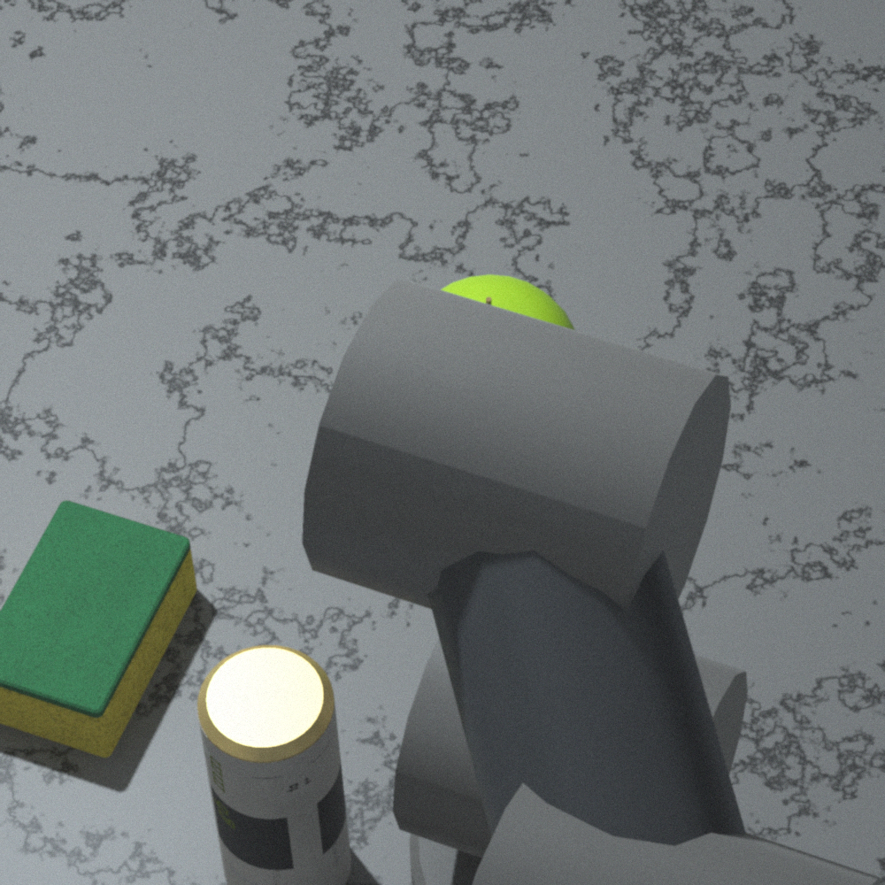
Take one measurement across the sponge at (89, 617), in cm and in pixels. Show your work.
True span ≈ 10.2 cm
Endpoints: (30, 732), (139, 522)
Span in pixels = sqrt((139 - 30)^2 + (732 - 522)^2) = 237 px
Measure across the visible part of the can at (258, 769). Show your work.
True span ≈ 5.2 cm
Endpoints: (208, 774), (340, 761)
Span in pixels = sqrt((340 - 208)^2 + (774 - 761)^2) = 133 px
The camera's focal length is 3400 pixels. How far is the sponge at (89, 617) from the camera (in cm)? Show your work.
Depth = focal length * true span / span in pixels = 3400 * 10.2 / 237 = 146.3 cm
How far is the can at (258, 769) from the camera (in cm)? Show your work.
Depth = focal length * true span / span in pixels = 3400 * 5.2 / 133 = 132.9 cm
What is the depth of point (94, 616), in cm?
144.9
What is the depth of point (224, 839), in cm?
136.8
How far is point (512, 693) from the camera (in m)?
1.045
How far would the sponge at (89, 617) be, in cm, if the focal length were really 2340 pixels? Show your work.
Depth = focal length * true span / span in pixels = 2340 * 10.2 / 237 = 100.7 cm
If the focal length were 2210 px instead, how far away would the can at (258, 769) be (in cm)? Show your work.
Depth = focal length * true span / span in pixels = 2210 * 5.2 / 133 = 86.4 cm
